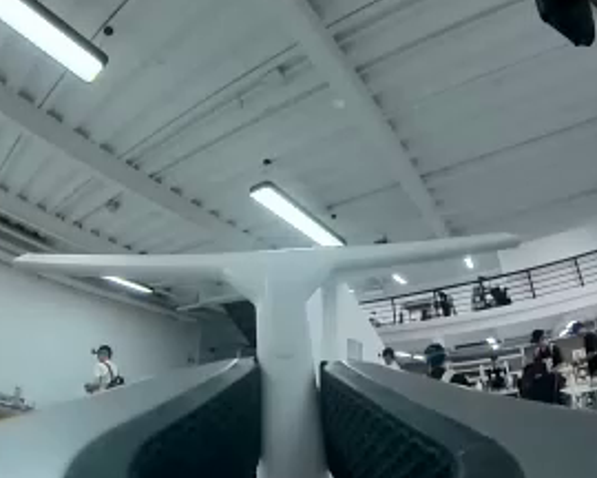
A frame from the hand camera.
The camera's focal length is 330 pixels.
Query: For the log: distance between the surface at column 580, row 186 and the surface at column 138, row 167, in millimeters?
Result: 4281 millimeters
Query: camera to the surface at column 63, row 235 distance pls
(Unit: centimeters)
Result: 352.3 centimeters
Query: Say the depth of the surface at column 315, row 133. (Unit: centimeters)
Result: 223.5 centimeters
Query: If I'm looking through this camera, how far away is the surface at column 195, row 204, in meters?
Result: 3.148 meters
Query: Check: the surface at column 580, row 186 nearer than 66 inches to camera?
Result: no
